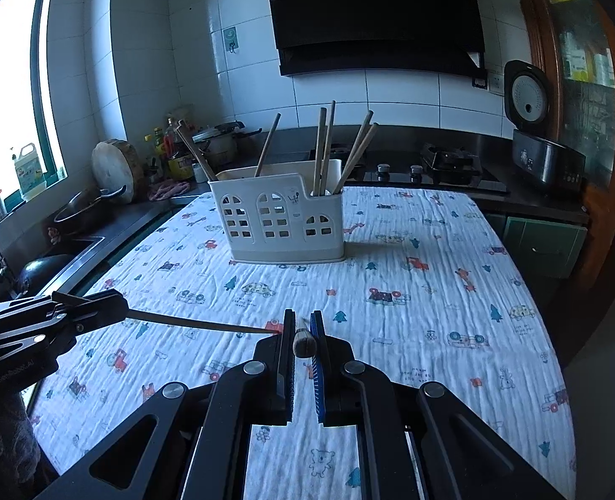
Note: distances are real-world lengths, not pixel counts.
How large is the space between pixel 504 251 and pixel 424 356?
28.9 cm

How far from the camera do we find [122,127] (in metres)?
0.844

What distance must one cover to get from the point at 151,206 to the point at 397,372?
940mm

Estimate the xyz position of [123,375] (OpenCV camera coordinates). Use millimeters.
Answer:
(-234, 159, 240)

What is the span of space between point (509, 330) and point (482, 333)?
4.4 centimetres

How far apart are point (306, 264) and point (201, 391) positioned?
0.337 meters

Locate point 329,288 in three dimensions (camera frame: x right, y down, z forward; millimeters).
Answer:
(30, 52, 353)

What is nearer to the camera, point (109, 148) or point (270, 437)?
point (270, 437)

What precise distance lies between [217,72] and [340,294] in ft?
4.237

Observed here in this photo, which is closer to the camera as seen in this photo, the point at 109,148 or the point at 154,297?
the point at 154,297

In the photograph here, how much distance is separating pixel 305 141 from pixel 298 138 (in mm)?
36

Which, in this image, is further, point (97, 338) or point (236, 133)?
point (236, 133)

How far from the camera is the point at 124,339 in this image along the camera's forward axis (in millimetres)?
293

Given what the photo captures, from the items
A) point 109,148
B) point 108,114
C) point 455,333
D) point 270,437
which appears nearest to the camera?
point 270,437

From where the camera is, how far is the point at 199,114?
3.908ft

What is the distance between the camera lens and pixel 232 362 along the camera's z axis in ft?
0.861

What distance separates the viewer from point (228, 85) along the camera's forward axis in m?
1.077

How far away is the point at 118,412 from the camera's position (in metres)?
0.195

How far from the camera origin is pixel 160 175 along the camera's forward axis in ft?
3.146

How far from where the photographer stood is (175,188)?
0.873 meters

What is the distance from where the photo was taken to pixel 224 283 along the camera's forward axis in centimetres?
38.5

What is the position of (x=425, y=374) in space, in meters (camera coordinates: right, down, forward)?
(0.121, 0.126, 0.223)

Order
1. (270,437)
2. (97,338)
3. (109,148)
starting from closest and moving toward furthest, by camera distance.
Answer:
(270,437) < (97,338) < (109,148)
